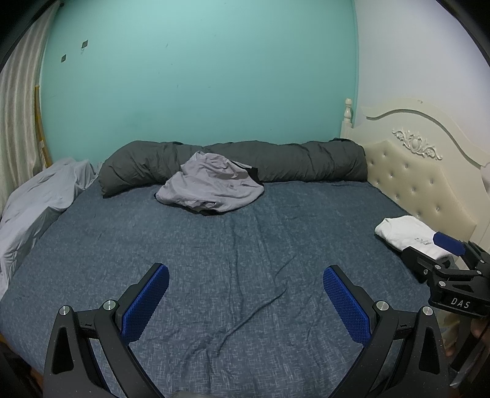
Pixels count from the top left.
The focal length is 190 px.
* **larger camera distance the crumpled lilac-grey garment at (211,184) or the blue sheet at (245,239):** the crumpled lilac-grey garment
* **true width of the crumpled lilac-grey garment at (211,184):** 44.0 cm
* **more remote of the dark grey rolled duvet at (306,162) and the folded white shirt at (404,234):** the dark grey rolled duvet
